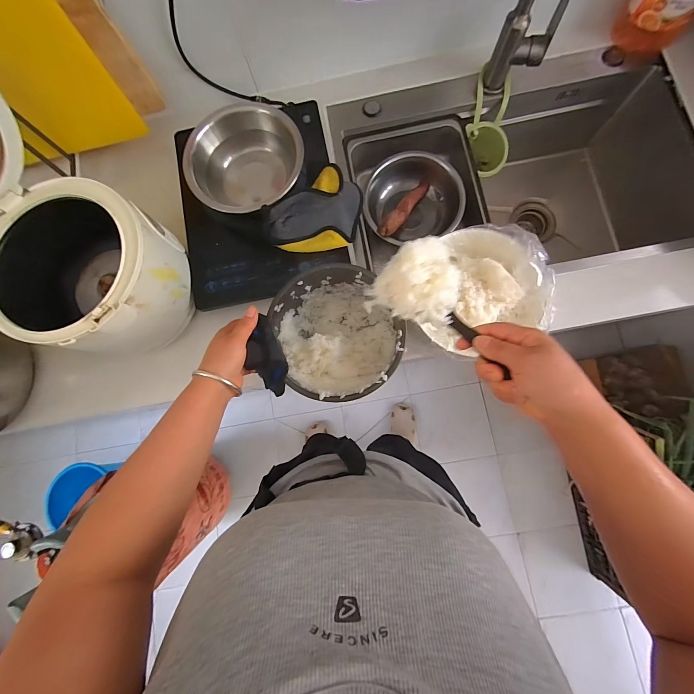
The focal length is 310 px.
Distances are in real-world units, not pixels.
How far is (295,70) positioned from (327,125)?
0.392ft

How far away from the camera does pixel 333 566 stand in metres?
0.223

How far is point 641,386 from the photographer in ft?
4.012

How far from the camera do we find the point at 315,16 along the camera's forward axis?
22.20 inches

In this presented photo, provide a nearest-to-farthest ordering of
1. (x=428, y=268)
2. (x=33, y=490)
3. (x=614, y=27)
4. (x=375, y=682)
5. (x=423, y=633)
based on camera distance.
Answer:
(x=375, y=682) → (x=423, y=633) → (x=428, y=268) → (x=614, y=27) → (x=33, y=490)

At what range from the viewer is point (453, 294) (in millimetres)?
346

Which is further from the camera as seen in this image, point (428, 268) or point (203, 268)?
point (203, 268)

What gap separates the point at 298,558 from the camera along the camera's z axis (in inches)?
8.94

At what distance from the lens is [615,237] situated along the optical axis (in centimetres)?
76.2

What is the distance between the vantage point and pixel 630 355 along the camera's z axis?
3.938 ft

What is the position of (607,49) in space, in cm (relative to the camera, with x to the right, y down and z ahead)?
(52.4, -59.9, 62.8)

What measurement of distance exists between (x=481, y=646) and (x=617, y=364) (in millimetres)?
1480

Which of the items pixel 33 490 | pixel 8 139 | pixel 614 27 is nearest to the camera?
pixel 8 139

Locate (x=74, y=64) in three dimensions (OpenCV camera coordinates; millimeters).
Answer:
(-419, -434, 479)

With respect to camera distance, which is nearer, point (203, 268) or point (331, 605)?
point (331, 605)

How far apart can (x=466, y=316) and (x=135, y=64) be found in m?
0.703

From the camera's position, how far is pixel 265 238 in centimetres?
55.2

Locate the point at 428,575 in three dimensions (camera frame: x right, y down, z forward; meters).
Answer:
(0.057, 0.160, 0.218)

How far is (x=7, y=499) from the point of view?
1239 millimetres

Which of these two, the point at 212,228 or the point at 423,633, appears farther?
the point at 212,228

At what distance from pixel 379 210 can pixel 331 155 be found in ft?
0.477

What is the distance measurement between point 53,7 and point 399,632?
0.818 m

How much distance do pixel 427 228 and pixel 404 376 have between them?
82.9 centimetres
